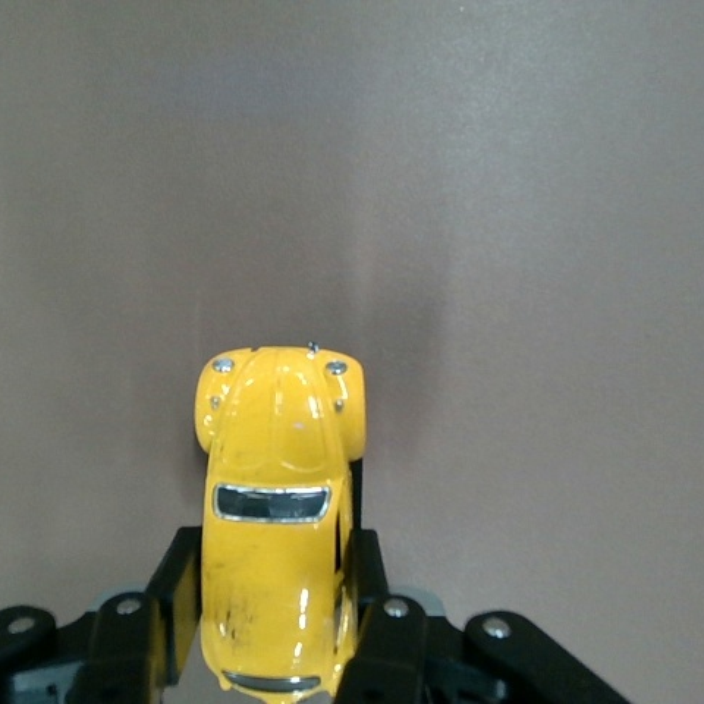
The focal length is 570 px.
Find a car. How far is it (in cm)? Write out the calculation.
Position in the image: (279, 411)
Edges: (203, 526), (353, 521)
Span in pixels = sqrt((353 - 203)**2 + (526 - 521)**2) = 150 px
Actual span ~ 3.9 cm
Distance from the camera = focal length * actual span / span in pixels = 570 * 3.9 / 150 = 14.8 cm
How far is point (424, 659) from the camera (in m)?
0.104
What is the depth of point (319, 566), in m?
0.141
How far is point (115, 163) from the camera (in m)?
0.178
